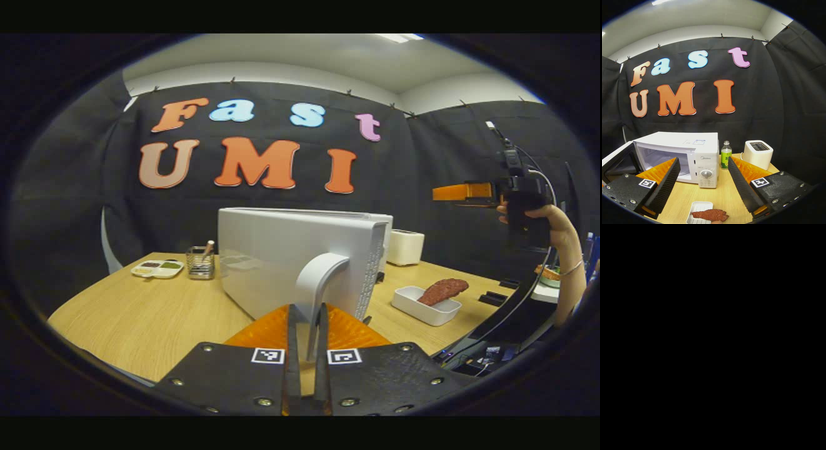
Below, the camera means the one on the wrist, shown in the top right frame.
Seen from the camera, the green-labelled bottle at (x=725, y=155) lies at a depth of 508 millimeters.
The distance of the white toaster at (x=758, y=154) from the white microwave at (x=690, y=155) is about 324 millimeters.
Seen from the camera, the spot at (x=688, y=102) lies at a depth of 820 millimeters.
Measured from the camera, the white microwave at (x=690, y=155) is 351 millimeters away.
